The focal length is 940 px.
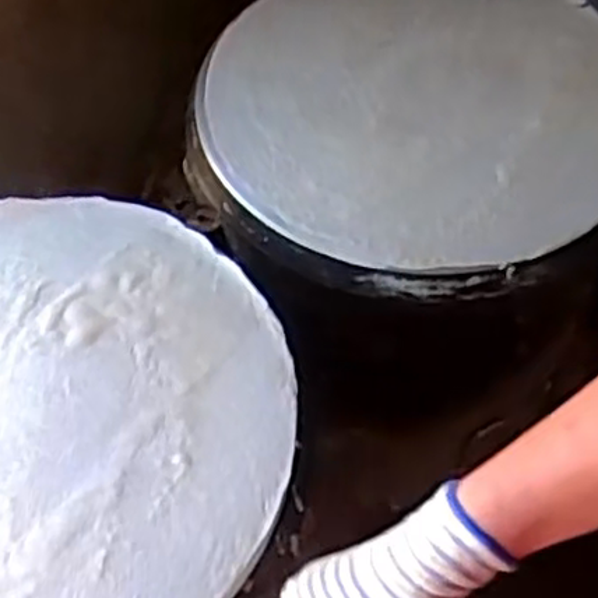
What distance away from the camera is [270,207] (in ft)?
2.352

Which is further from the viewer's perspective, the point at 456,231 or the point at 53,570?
the point at 456,231

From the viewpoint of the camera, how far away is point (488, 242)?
69.9 cm

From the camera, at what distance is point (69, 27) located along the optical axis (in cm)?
114.0

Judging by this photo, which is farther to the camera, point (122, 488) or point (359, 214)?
point (359, 214)

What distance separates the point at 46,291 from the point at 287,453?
21.4 centimetres

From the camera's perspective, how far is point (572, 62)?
79.9cm

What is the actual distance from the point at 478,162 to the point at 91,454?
14.42 inches

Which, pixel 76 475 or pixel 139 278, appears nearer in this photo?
pixel 76 475

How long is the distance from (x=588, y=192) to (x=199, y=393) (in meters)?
0.332

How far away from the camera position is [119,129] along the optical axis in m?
1.270

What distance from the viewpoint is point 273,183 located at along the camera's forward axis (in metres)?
0.731

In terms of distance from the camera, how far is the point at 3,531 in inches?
22.93

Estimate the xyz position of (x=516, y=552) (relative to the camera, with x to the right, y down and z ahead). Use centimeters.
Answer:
(10.9, 12.7, 48.8)

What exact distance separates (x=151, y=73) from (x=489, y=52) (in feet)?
1.911

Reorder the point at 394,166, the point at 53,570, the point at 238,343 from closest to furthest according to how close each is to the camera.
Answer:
the point at 53,570
the point at 238,343
the point at 394,166

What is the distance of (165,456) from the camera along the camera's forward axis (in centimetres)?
61.1

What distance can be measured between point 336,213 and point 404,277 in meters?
0.074

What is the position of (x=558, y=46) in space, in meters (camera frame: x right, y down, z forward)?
(0.224, -0.219, 0.808)

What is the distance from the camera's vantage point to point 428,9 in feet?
2.747

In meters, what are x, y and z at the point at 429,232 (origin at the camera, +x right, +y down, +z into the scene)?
(0.097, -0.050, 0.705)

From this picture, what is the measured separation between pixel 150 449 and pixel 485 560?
0.233 metres

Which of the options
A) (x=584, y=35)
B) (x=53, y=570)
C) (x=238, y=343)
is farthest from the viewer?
(x=584, y=35)
